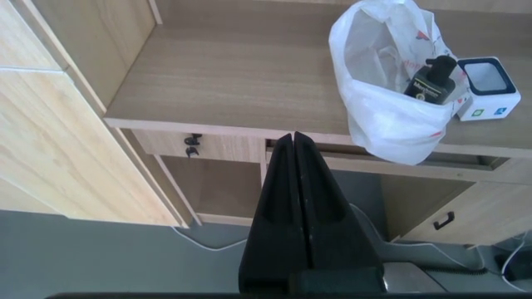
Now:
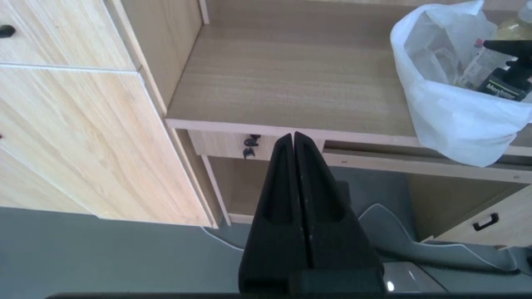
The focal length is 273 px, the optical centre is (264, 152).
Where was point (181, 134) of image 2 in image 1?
[127, 133]
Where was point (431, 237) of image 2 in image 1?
[399, 236]
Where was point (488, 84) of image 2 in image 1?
[414, 82]
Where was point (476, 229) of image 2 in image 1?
[436, 228]
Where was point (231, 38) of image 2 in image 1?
[181, 38]
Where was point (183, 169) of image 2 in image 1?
[135, 168]
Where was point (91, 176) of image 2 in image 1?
[49, 175]
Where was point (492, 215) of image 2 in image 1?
[449, 214]
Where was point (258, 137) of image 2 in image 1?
[200, 136]
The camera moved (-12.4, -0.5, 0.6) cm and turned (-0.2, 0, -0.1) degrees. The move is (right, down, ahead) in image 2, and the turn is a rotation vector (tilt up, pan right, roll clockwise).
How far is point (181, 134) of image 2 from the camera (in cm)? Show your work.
Match in image 1: (127, 133)
Lens distortion: small
Corrected for the turn = (127, 133) rotated by (0.2, 0, 0.1) degrees = (127, 132)
Disparity in x = 127 - 181 = -54 px
Pixels from centre = 127 - 264 = -137 px
Depth = (focal length * move right - pixels from centre * move ahead) / disparity = (273 * (-12.4) - (-137) * 0.6) / (-54) = (-3385.2 - (-82.2)) / (-54) = -3303 / (-54) = 61.2 cm
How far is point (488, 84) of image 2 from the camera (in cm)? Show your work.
Match in image 1: (414, 82)
Lens distortion: small
Corrected for the turn = (414, 82) rotated by (0.2, 0, 0.1) degrees = (414, 81)
Disparity in x = 414 - 488 = -74 px
Pixels from centre = 414 - 264 = 150 px
Depth = (focal length * move right - pixels from centre * move ahead) / disparity = (273 * (-12.4) - 150 * 0.6) / (-74) = (-3385.2 - 90) / (-74) = -3475.2 / (-74) = 47.0 cm
